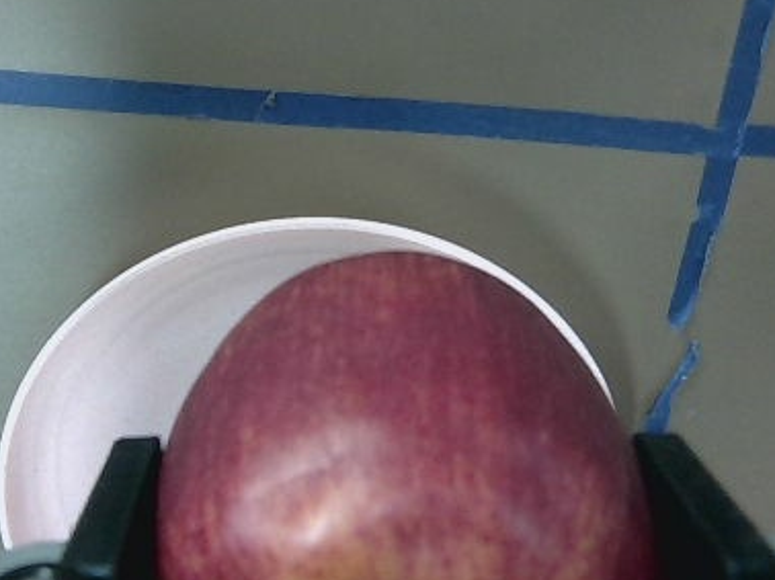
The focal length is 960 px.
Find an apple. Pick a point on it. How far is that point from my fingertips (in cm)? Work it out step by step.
Where the fingertips would meet: pixel (395, 477), depth: about 15.9 cm
Apple: pixel (406, 550), depth: about 11.2 cm
Forward = object depth - fingertip depth = 11.2 - 15.9 = -4.7 cm
Right of the fingertips: about -0.2 cm
Down from the fingertips: about -0.3 cm
Total distance = sqrt(forward^2 + right^2 + down^2) = sqrt((-4.7)^2 + (-0.2)^2 + (-0.3)^2) = 4.7 cm
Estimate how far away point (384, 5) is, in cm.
27.2
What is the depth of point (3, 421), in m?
0.316
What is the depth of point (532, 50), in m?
0.278
